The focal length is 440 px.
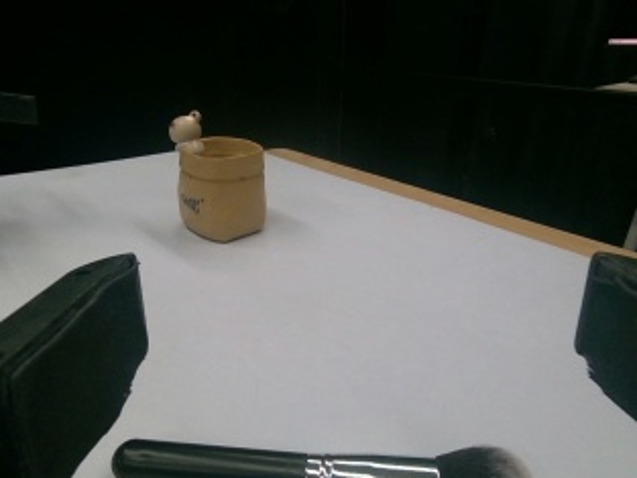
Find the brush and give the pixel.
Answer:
[316, 464]

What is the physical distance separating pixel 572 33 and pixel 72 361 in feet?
5.878

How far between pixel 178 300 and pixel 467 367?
0.630 feet

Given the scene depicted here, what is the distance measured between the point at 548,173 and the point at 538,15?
676 millimetres

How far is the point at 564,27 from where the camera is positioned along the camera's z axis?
4.782ft

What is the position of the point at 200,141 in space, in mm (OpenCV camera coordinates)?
(-105, -87, 393)

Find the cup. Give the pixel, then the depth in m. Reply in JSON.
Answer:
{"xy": [222, 186], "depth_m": 0.371}

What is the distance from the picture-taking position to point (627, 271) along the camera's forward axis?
0.074 m

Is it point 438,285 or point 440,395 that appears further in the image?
point 438,285

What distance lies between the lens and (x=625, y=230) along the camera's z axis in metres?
1.831

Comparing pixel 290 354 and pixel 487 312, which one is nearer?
pixel 290 354

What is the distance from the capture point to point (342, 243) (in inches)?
15.80

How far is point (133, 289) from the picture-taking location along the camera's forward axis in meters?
0.076

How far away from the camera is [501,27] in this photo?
1.524 metres

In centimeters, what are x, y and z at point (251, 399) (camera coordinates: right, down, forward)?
(-3.4, 8.2, 22.5)

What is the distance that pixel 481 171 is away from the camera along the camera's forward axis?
1.654 meters

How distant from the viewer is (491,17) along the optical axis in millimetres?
1523

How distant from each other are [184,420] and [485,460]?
0.135 m

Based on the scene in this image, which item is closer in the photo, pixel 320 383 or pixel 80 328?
pixel 80 328
